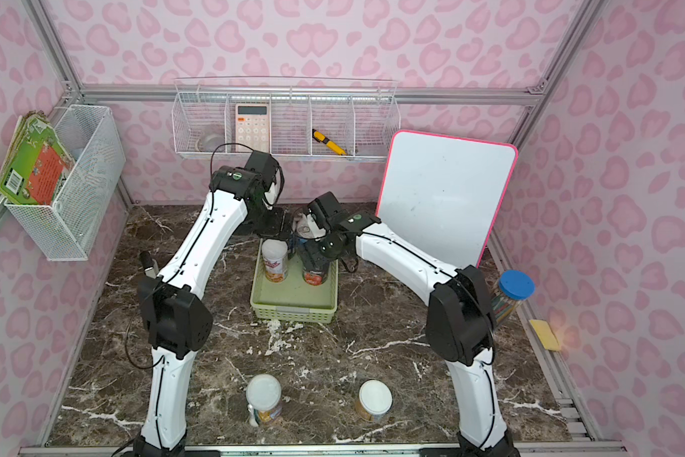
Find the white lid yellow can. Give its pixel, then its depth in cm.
(264, 391), 71.7 cm
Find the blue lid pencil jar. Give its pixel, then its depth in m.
(515, 286), 0.796 m
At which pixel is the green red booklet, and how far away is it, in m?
(36, 162), 0.744 m
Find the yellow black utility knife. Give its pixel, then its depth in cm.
(318, 137), 100.3 cm
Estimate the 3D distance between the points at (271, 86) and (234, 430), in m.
0.825
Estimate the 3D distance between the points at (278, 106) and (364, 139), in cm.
25.2
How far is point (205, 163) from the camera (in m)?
1.166
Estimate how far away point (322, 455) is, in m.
0.777
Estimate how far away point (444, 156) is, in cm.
87.9
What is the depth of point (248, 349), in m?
0.918
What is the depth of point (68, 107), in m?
0.895
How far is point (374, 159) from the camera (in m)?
0.970
